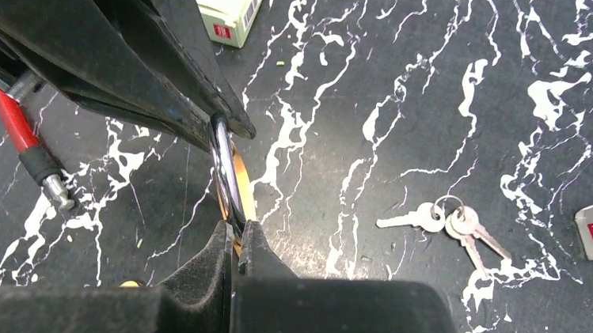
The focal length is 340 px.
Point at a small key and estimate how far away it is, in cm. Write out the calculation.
Position in the image: (465, 224)
Edges: (455, 210), (503, 258)
Apparent size = sqrt((503 - 455)^2 + (258 - 210)^2) = 68 px
Physical size ≈ 4.1 cm
Distance = focal length * physical size / apparent size = 340 * 4.1 / 68 = 20.5 cm
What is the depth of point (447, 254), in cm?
21.8
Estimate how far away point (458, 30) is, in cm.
26.7
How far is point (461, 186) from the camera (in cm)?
23.0
